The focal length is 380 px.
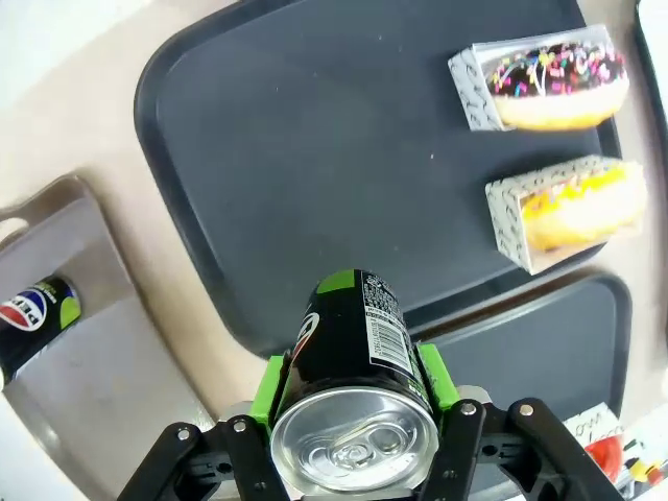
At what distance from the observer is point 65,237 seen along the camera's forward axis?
0.260 meters

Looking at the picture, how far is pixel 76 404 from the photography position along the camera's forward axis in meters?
0.323

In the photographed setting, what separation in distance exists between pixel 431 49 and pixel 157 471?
10.57 inches

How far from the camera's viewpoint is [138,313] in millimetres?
285

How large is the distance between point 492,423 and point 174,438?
0.297ft

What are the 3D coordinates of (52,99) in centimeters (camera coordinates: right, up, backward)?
(-23.6, 13.9, -22.1)

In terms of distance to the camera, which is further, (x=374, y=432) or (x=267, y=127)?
(x=267, y=127)

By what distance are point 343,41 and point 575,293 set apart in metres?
0.276

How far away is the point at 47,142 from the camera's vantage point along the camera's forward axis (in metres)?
0.233

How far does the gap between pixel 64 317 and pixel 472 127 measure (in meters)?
0.349

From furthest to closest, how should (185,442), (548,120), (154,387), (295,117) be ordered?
(154,387), (295,117), (548,120), (185,442)

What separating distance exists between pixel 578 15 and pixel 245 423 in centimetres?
34.1

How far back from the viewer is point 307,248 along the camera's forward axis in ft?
0.883

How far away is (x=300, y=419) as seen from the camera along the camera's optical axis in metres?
0.101

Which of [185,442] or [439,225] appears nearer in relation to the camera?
[185,442]

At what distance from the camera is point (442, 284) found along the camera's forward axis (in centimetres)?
28.1

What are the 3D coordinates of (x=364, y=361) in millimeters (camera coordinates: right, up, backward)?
(7, -28, -111)

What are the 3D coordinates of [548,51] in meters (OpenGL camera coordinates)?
(0.113, 0.119, -0.160)

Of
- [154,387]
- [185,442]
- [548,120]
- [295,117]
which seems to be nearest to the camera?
[185,442]

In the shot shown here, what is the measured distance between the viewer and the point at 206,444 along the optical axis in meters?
0.095

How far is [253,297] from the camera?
0.925ft

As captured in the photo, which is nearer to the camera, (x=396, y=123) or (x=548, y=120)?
(x=548, y=120)

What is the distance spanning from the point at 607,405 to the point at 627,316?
12.0 cm
